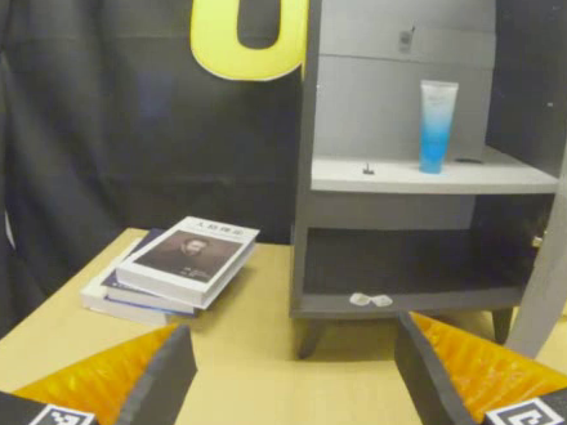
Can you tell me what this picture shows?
A gripper with orange pads faces a small open grey cabinet holding a tube, with a stack of books beside it on a light wooden surface and a black cloth behind.
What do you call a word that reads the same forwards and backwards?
It is called a palindrome.
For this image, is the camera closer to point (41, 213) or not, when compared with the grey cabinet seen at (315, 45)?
no
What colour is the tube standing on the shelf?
Blue, fading to white
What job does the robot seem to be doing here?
It may be about to move something into or out of the open cabinet, though the photo doesn't make the exact task clear.
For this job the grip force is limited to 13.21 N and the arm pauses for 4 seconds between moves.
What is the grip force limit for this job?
The grip force is limited to 13.21 N.
